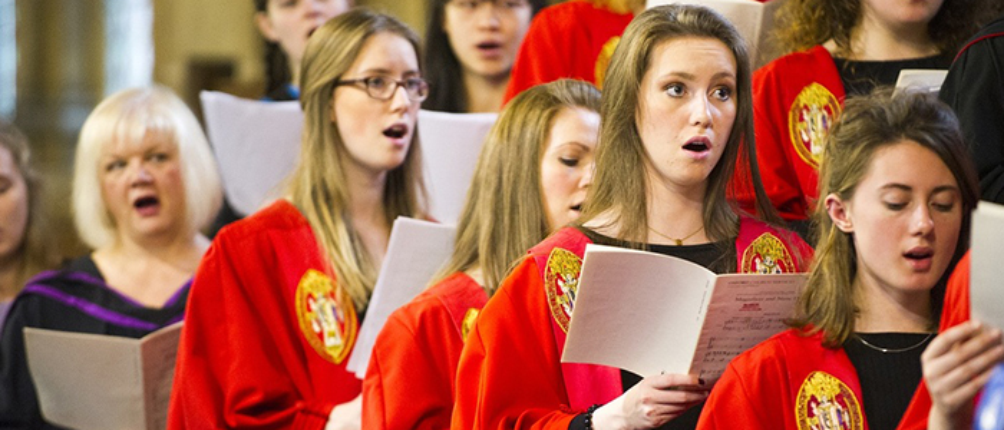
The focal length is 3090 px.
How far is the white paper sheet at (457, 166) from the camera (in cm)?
828.1
